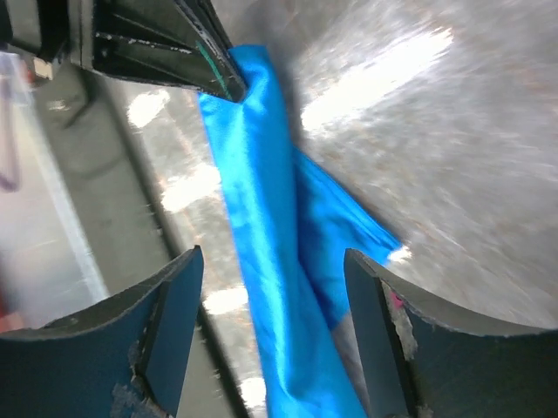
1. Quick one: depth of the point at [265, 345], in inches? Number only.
9
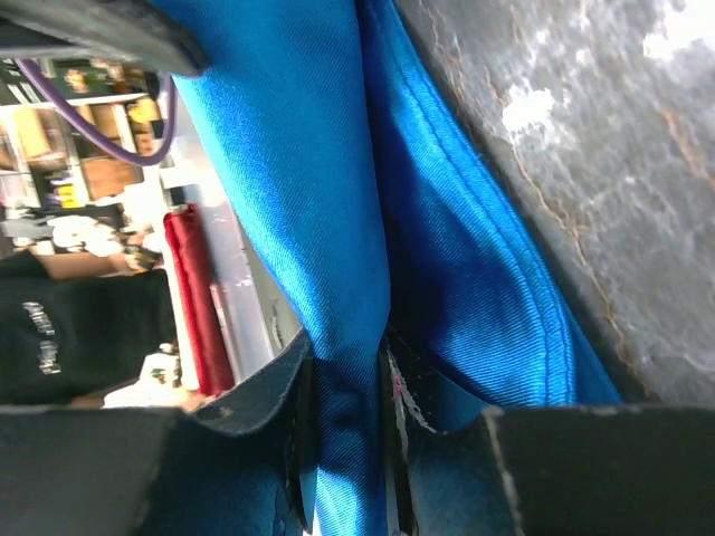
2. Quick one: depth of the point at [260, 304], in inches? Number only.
13
